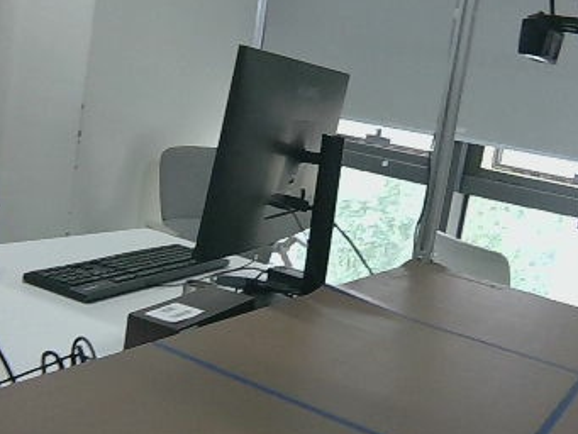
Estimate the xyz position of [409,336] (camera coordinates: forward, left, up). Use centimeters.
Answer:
(105.0, -16.1, -16.0)

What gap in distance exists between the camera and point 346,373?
0.881m

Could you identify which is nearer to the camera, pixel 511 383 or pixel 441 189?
pixel 511 383

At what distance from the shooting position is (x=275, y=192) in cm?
131.0

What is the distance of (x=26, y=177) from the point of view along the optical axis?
2.477 m

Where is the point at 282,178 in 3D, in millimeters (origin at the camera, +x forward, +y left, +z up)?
(1320, 11, 64)

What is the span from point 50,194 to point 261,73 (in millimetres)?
1469

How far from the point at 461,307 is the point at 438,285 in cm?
11.5

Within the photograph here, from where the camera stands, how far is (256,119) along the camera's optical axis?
3.841 feet

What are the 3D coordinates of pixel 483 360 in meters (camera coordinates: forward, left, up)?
(1.008, -0.251, -0.184)

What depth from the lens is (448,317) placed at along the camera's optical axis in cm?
117.7

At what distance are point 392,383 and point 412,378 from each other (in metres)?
0.034

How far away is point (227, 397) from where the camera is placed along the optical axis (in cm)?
76.9

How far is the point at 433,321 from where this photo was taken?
1142 mm

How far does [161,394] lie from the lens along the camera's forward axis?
0.748 meters

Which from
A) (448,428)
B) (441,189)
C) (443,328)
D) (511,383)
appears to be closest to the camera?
(448,428)

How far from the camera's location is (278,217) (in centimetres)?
134.2

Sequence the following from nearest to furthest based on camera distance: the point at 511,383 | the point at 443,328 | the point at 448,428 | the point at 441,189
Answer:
the point at 448,428
the point at 511,383
the point at 443,328
the point at 441,189

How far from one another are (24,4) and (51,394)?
1974 mm

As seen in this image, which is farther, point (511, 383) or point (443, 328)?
point (443, 328)

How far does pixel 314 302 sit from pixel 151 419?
46.0 centimetres

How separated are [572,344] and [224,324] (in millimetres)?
527
